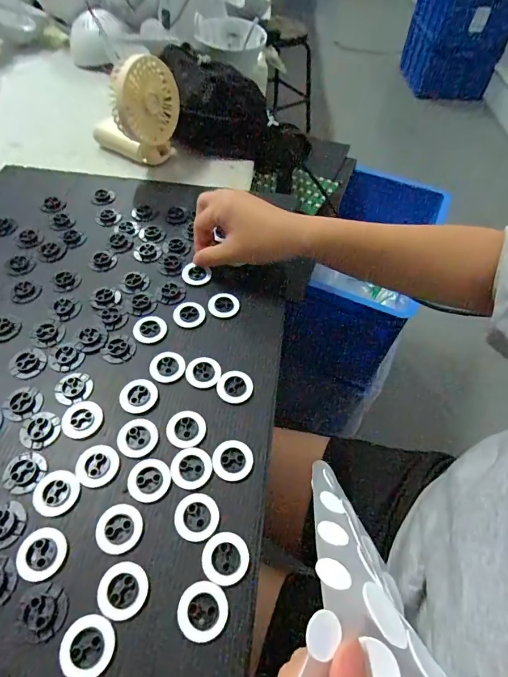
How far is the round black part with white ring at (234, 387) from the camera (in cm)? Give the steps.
Edges: (216, 387), (253, 387)
Real size ≈ 3.0 cm
Size in the image = 253 - 216 = 37 px
Focal length ≈ 390 px
Depth = focal length * real size / size in the image = 390 * 3.0 / 37 = 31.6 cm
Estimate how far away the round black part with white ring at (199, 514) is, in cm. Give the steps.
Edges: (196, 493), (196, 543)
Real size ≈ 3.2 cm
Size in the image = 543 - 493 = 50 px
Depth = focal length * real size / size in the image = 390 * 3.2 / 50 = 25.0 cm
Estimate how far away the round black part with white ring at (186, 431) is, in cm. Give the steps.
Edges: (165, 429), (206, 429)
Real size ≈ 3.0 cm
Size in the image = 206 - 165 = 41 px
Depth = focal length * real size / size in the image = 390 * 3.0 / 41 = 28.5 cm
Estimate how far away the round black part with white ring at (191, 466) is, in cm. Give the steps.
Edges: (190, 447), (190, 490)
Real size ≈ 3.0 cm
Size in the image = 490 - 447 = 43 px
Depth = focal length * real size / size in the image = 390 * 3.0 / 43 = 27.2 cm
